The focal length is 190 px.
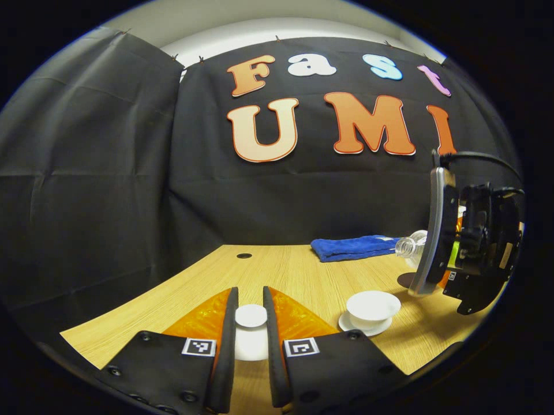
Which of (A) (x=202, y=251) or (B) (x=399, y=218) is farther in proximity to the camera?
(A) (x=202, y=251)

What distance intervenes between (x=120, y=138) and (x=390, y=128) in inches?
41.67

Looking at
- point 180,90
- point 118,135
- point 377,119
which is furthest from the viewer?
point 180,90

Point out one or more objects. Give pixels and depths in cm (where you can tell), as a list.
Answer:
- uncovered teacup (373, 305)
- wooden table (294, 276): 47.8 cm

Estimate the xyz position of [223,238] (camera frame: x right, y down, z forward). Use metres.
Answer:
(-0.243, 0.164, 0.805)

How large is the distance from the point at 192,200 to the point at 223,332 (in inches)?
31.66

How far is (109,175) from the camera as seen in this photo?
1.367ft

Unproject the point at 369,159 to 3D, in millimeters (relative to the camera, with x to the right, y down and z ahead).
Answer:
(373, -209, 647)

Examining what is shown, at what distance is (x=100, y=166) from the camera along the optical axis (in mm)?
382

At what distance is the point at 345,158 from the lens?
2.183 ft

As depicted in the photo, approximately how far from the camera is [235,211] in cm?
77.5

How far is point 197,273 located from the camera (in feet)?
1.55

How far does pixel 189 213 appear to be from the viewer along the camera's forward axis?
787 millimetres

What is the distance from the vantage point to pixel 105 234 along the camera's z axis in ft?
1.27

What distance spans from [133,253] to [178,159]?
53.0cm

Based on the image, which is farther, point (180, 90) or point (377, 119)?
point (180, 90)

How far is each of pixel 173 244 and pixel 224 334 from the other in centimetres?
79.7

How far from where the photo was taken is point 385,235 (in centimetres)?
67.6
